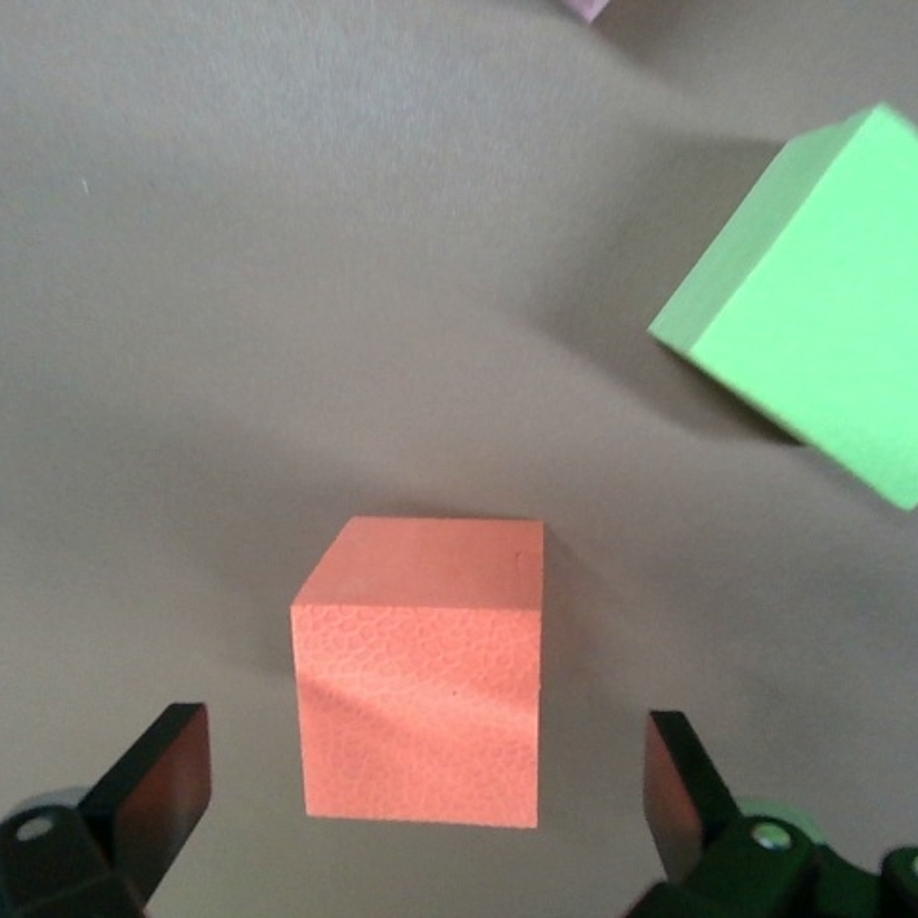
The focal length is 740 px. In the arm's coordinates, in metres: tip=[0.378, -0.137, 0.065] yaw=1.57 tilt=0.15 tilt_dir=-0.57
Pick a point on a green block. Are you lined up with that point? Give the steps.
Green block: pixel (874, 297)
Going straight down, the gripper lands at: (435, 717)
Offset right in the picture: about 0.091 m
Offset up in the picture: about 0.096 m
Picture right, in the arm's axes = (cos(yaw), sin(yaw)) = (cos(1.57), sin(1.57)) = (0.001, 1.000)
Picture up, in the arm's axes = (-sin(yaw), cos(yaw)) = (-1.000, 0.001)
Move = offset right * picture right + offset up * picture up = 0.091 * (0.001, 1.000) + 0.096 * (-1.000, 0.001) = (-0.096, 0.091) m
Target = tip + move = (0.378, -0.137) + (-0.096, 0.091) = (0.282, -0.046) m
Length of the move = sqrt((-0.096)^2 + 0.091^2) = 0.132 m
Lined up (within 0.02 m)? 0.132 >= 0.02, so no
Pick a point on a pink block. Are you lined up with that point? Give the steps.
Pink block: pixel (415, 616)
Going straight down, the gripper lands at: (435, 717)
Offset right in the picture: about -0.004 m
Offset up in the picture: about 0.025 m
Picture right, in the arm's axes = (cos(yaw), sin(yaw)) = (cos(1.57), sin(1.57)) = (0.001, 1.000)
Picture up, in the arm's axes = (-sin(yaw), cos(yaw)) = (-1.000, 0.001)
Move = offset right * picture right + offset up * picture up = -0.004 * (0.001, 1.000) + 0.025 * (-1.000, 0.001) = (-0.025, -0.004) m
Target = tip + move = (0.378, -0.137) + (-0.025, -0.004) = (0.353, -0.141) m
Length of the move = sqrt((-0.025)^2 + (-0.004)^2) = 0.025 m
Lined up (within 0.02 m)? 0.025 >= 0.02, so no
